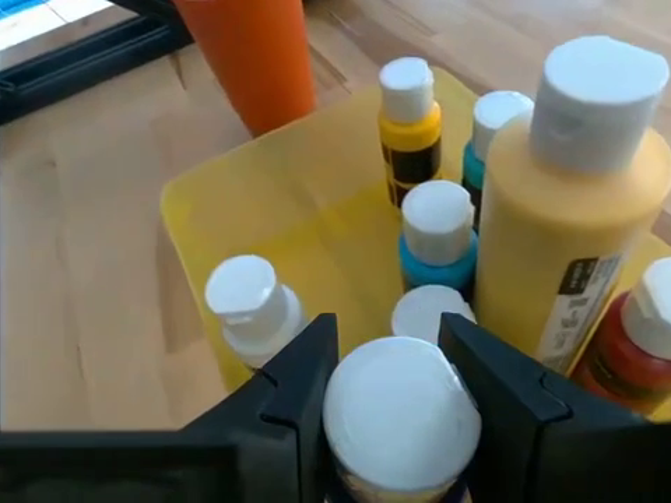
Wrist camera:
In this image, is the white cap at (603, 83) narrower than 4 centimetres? Yep
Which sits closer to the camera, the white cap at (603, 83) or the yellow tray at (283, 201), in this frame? white cap
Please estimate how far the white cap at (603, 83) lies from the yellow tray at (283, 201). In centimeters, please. 22.4
